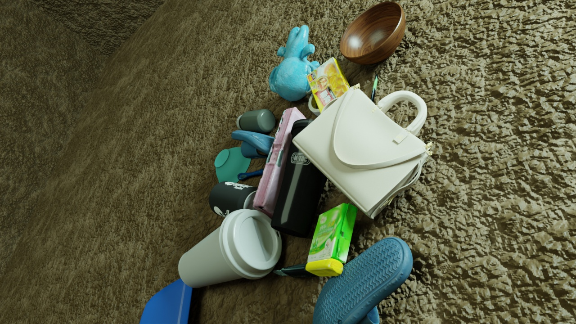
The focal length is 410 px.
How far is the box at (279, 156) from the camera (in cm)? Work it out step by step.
Edge pixels: (296, 107), (260, 211)
Actual size across the view ≈ 22.7 cm
Size in pixels = sqrt((296 - 260)^2 + (211 - 107)^2) = 110 px
Depth = focal length * actual size / size in pixels = 410 * 22.7 / 110 = 84.6 cm
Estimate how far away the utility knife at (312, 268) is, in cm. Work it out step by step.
Edge pixels: (273, 271), (343, 269)
Actual size across the view ≈ 11.5 cm
Size in pixels = sqrt((343 - 273)^2 + (271 - 269)^2) = 70 px
Depth = focal length * actual size / size in pixels = 410 * 11.5 / 70 = 67.4 cm
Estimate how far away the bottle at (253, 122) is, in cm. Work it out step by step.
Edge pixels: (238, 117), (275, 123)
Actual size across the view ≈ 9.8 cm
Size in pixels = sqrt((275 - 238)^2 + (123 - 117)^2) = 37 px
Depth = focal length * actual size / size in pixels = 410 * 9.8 / 37 = 108.6 cm
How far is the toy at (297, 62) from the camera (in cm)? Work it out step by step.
Edge pixels: (307, 25), (281, 97)
Actual size across the view ≈ 18.6 cm
Size in pixels = sqrt((307 - 281)^2 + (97 - 25)^2) = 77 px
Depth = focal length * actual size / size in pixels = 410 * 18.6 / 77 = 99.0 cm
